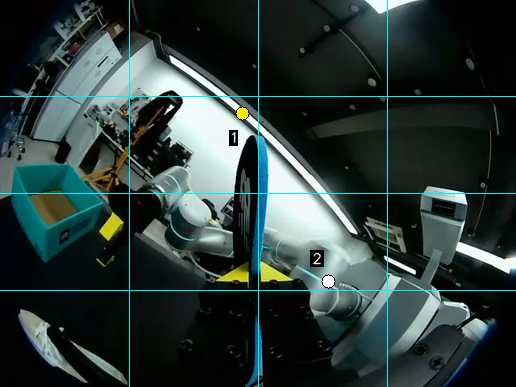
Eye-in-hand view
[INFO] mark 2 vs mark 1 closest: Mark 2.
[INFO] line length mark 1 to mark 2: 2.98 m.
